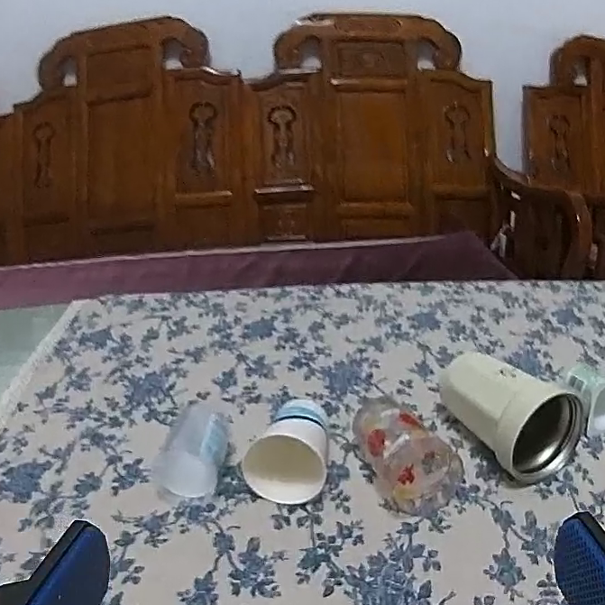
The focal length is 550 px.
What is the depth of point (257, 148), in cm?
143.4
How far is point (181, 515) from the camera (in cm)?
45.5
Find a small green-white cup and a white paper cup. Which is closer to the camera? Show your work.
Small green-white cup: pixel (602, 393), depth ≈ 55.1 cm
White paper cup: pixel (287, 462), depth ≈ 45.5 cm
Depths: 45.5 < 55.1
Closer: white paper cup
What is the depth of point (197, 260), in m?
1.395
